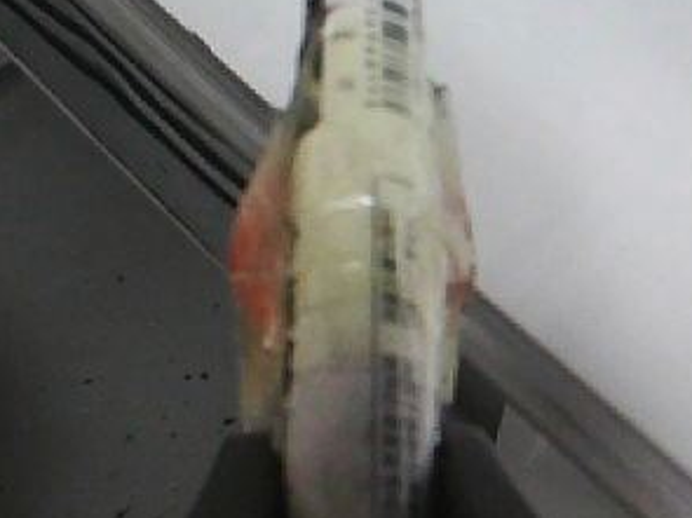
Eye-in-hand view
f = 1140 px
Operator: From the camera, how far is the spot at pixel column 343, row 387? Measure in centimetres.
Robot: 10.5 cm.
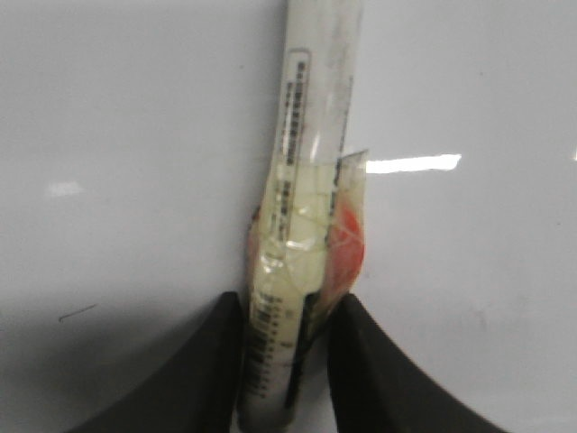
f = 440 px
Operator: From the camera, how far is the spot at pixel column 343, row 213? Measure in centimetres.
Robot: 9.8 cm.
